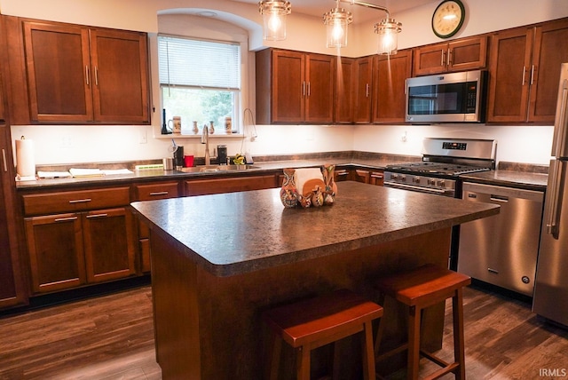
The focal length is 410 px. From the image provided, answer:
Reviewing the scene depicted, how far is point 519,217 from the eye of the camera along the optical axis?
3.11 metres

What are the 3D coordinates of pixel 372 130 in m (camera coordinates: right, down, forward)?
(1.12, -0.76, 5.16)

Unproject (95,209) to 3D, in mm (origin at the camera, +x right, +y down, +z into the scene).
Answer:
(-1480, 157, 3180)

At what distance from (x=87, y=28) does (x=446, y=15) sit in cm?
330

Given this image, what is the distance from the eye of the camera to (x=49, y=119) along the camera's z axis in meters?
3.21

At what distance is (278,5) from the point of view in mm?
1934

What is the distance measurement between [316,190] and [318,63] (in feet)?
9.50

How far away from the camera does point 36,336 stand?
2.67 m

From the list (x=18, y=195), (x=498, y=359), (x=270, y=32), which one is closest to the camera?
(x=270, y=32)

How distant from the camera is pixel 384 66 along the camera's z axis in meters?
4.52

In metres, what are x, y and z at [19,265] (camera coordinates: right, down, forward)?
(-1.91, 0.54, 2.94)

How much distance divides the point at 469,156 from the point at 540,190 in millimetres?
1107

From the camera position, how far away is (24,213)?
9.61 ft

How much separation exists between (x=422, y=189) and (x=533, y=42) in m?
1.49

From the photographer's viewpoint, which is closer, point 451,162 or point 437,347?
point 437,347

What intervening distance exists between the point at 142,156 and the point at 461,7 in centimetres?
338

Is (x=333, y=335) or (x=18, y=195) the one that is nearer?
(x=333, y=335)

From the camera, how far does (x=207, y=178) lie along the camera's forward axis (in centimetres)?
367

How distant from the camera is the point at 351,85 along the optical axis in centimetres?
491

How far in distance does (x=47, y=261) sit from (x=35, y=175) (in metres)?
0.73

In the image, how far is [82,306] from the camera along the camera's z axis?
10.2ft

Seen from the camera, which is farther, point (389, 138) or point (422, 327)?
point (389, 138)

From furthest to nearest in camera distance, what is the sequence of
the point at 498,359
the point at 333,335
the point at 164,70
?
the point at 164,70 > the point at 498,359 > the point at 333,335
